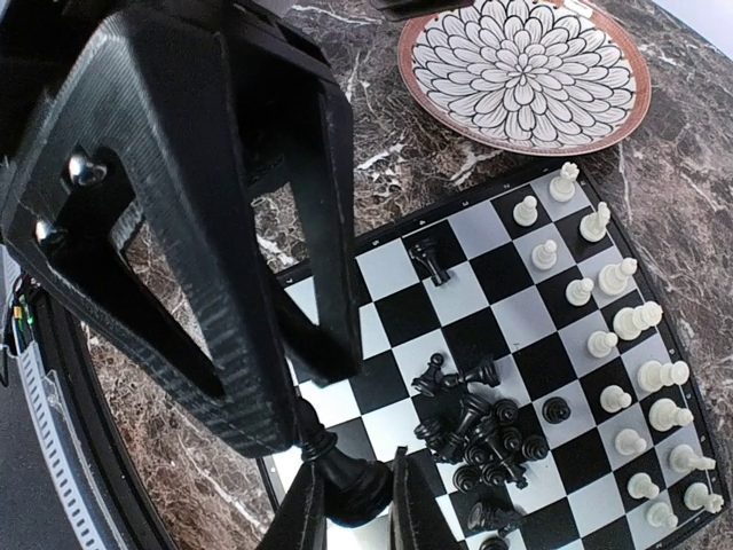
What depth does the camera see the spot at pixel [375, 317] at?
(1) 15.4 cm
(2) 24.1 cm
(2)
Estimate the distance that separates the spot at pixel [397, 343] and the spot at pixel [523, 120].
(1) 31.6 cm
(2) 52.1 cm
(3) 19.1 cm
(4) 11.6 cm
(3)
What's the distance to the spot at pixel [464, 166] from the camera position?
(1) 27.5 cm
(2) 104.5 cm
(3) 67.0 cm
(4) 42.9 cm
(1)
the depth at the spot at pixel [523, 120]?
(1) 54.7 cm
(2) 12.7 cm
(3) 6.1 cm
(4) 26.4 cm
(4)
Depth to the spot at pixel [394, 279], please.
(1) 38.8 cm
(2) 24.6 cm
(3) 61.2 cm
(2)
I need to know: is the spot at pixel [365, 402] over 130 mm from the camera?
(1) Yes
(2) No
(1)
